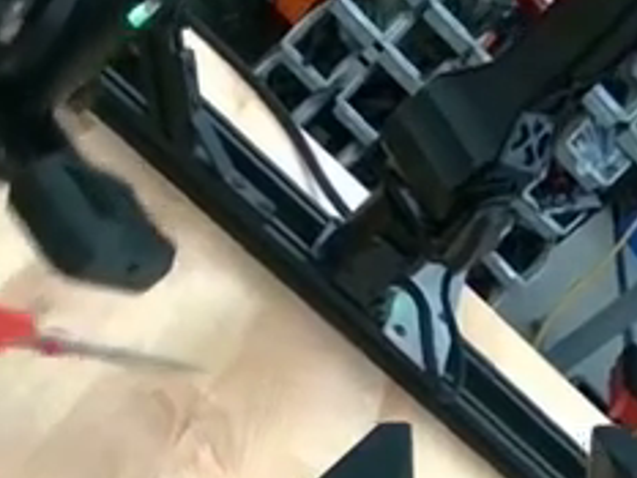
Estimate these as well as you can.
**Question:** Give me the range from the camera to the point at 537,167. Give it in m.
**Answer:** The camera sees the point at 537,167 at a depth of 0.486 meters.

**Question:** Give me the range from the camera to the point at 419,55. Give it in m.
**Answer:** The camera sees the point at 419,55 at a depth of 2.063 meters.

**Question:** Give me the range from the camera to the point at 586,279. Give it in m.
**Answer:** The camera sees the point at 586,279 at a depth of 3.095 meters.

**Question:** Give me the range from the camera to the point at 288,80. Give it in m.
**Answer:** The camera sees the point at 288,80 at a depth of 2.188 meters.

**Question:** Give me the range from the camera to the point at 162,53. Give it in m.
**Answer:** The camera sees the point at 162,53 at a depth of 0.509 meters.

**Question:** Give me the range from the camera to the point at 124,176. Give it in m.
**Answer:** The camera sees the point at 124,176 at a depth of 0.514 meters.

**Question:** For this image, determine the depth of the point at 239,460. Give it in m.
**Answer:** The range from the camera to the point at 239,460 is 0.423 meters.

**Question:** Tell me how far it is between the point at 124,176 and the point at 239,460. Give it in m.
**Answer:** The point at 124,176 and the point at 239,460 are 0.182 meters apart.

